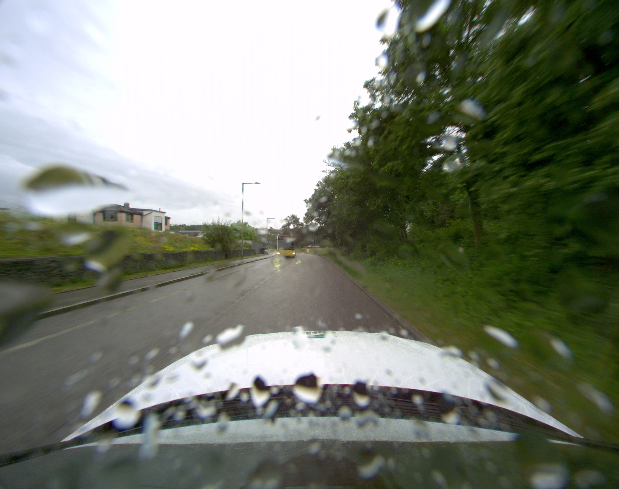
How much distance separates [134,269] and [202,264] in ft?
18.0

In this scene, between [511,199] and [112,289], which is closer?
[511,199]

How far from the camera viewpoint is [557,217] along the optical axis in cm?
347

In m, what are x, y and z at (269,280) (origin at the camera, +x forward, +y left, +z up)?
(10.02, 1.91, -1.61)

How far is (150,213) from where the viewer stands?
111 feet

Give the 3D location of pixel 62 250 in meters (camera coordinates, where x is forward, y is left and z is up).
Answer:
(8.21, 8.91, -0.24)

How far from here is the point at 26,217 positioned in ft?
30.0

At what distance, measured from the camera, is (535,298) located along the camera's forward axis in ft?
14.3

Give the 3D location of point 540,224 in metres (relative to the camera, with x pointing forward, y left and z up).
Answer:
(3.41, -3.33, 0.27)

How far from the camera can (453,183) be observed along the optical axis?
5.27 metres

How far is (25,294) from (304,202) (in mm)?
31042

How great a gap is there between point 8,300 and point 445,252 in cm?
1398

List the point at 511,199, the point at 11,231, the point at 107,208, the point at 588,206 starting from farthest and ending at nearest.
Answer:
1. the point at 107,208
2. the point at 11,231
3. the point at 511,199
4. the point at 588,206

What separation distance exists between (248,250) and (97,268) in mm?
22320

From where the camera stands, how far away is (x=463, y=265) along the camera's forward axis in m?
7.71

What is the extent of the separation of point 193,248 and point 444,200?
16081mm

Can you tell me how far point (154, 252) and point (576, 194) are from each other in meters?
15.1

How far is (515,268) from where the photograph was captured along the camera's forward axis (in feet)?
15.9

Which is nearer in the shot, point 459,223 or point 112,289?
point 112,289

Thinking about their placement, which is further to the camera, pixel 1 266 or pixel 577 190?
pixel 1 266

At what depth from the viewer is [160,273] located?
11.3m

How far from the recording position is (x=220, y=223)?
21936 millimetres

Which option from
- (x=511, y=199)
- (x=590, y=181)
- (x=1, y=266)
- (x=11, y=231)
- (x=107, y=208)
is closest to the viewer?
(x=590, y=181)
